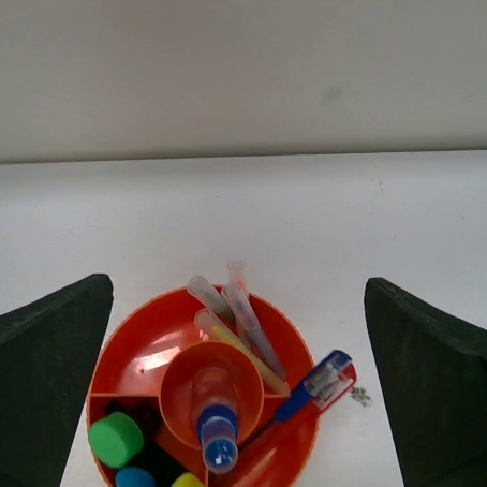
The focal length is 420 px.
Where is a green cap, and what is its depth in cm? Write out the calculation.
Location: (116, 438)
Edge pixels: (95, 455), (135, 422)
Size in pixels = sqrt((135 - 95)^2 + (455 - 422)^2) = 52 px
Real size: about 2.7 cm
Depth = focal length * real size / size in pixels = 420 * 2.7 / 52 = 21.8 cm
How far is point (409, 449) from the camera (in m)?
0.107
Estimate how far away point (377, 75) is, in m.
0.383
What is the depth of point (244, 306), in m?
0.273
